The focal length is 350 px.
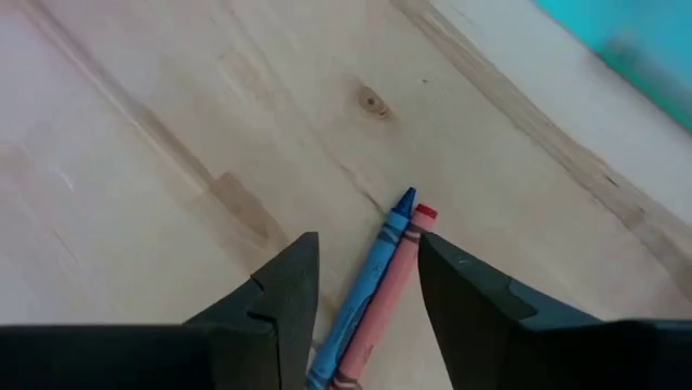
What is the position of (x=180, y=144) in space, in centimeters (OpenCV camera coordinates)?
(-6.6, -2.0, 14.3)

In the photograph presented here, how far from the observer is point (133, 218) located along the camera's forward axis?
0.141 meters

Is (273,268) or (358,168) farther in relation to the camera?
(358,168)

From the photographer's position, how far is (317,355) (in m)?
0.135

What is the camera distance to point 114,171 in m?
0.143

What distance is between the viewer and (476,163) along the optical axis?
14.1 centimetres

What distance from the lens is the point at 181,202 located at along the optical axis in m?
0.141

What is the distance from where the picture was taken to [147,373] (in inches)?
1.35

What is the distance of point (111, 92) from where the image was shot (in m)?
0.146

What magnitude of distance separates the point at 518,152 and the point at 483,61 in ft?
0.131

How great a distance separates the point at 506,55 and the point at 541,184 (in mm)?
55

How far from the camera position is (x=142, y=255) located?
0.140 m

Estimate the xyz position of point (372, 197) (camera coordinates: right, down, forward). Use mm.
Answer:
(12, 2, 140)

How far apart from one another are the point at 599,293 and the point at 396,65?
12.1cm

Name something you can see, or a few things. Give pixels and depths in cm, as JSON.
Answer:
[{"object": "blue crayon", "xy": [377, 272], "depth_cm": 13.5}, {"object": "red crayon", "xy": [397, 284], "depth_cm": 13.6}]

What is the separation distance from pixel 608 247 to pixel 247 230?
0.143m

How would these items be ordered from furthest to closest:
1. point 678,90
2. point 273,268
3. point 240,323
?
point 678,90, point 273,268, point 240,323

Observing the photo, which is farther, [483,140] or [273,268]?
[483,140]
